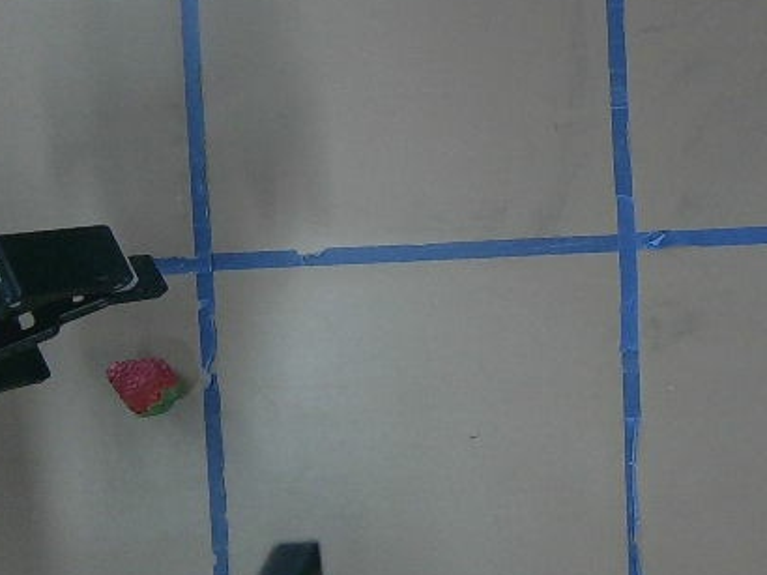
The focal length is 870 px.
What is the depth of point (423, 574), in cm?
50.8
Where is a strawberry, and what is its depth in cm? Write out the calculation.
Pixel: (144, 383)
Endpoints: (129, 360), (166, 409)
Apparent size = sqrt((166 - 129)^2 + (409 - 360)^2) = 61 px
Actual size ≈ 3.4 cm
Depth = focal length * actual size / apparent size = 870 * 3.4 / 61 = 48.5 cm
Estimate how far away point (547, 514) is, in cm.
50.4
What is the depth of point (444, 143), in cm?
49.3
